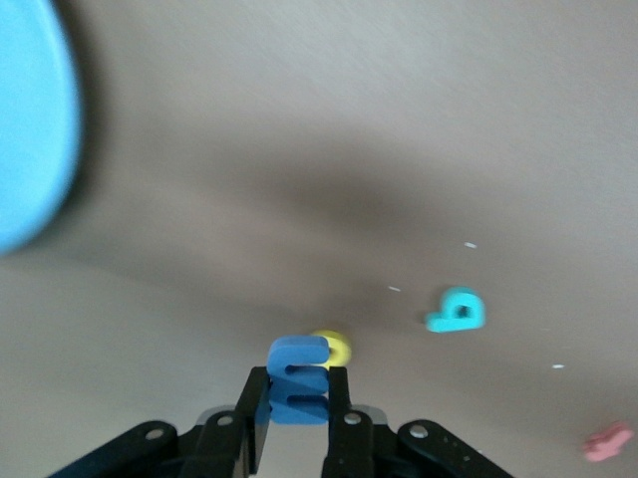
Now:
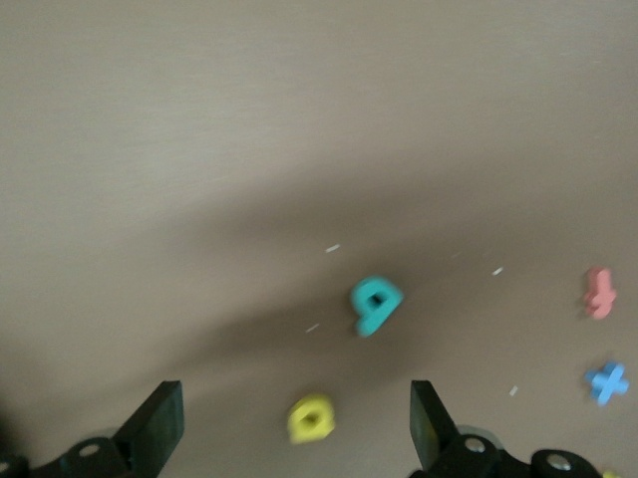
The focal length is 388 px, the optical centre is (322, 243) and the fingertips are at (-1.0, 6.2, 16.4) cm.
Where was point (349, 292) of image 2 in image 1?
[447, 287]
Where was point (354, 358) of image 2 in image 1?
[401, 337]
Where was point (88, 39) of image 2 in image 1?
out of view
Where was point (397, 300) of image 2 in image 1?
[476, 324]
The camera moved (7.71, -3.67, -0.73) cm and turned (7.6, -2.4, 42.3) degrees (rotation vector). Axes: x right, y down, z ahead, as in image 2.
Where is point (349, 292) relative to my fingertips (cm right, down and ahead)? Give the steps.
Match in image 1: (447, 287)
Lens distortion: small
With the camera's turn undone = (447, 287) rotated by (-7.6, 2.4, -42.3) degrees = (480, 232)
Disparity in x = 480 - 349 = 131 px
Pixels from centre = 480 - 322 = 158 px
Depth = (focal length × move right - pixels from centre × move ahead) / disparity = (388 × 7.71 - 158 × (-0.73)) / 131 = (2991.48 - (-115.34)) / 131 = 3106.82 / 131 = 23.7 cm
Right of the camera = (x - centre x) × depth / focal length = (349 - 322) × 23.7 / 388 = 1.6 cm
Down from the camera = (y - centre y) × depth / focal length = (292 - 243) × 23.7 / 388 = 3.0 cm
Offset = (right, down, depth) - fingertips = (1.6, 3.0, 23.7) - (-1.0, 6.2, 16.4) = (2.6, -3.2, 7.3) cm
Between the fingers? no
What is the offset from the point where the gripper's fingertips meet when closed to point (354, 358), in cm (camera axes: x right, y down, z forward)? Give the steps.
Match in image 1: (401, 337)
Lens distortion: small
With the camera's turn undone = (401, 337) rotated by (-7.6, 2.4, -42.3) degrees = (483, 302)
Disparity in x = 483 - 354 = 129 px
Pixels from centre = 483 - 322 = 161 px
Depth = (focal length × move right - pixels from centre × move ahead) / disparity = (388 × 7.71 - 161 × (-0.73)) / 129 = (2991.48 - (-117.53)) / 129 = 3109.01 / 129 = 24.1 cm
Right of the camera = (x - centre x) × depth / focal length = (354 - 322) × 24.1 / 388 = 2.0 cm
Down from the camera = (y - centre y) × depth / focal length = (358 - 243) × 24.1 / 388 = 7.1 cm
Offset = (right, down, depth) - fingertips = (2.0, 7.1, 24.1) - (-1.0, 6.2, 16.4) = (3.0, 0.9, 7.7) cm
Between the fingers? no
